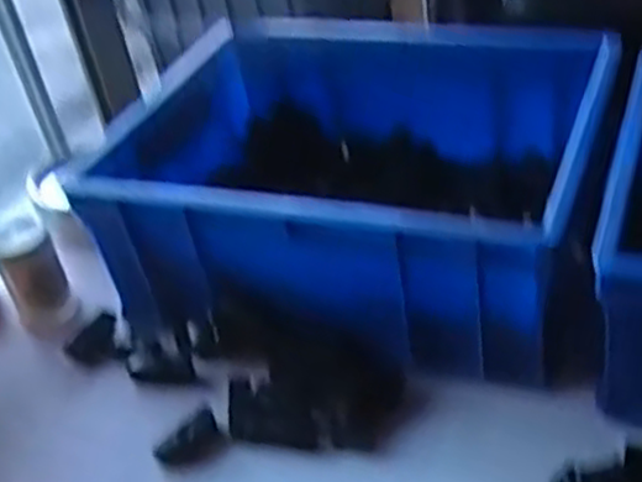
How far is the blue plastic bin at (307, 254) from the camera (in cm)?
67.5
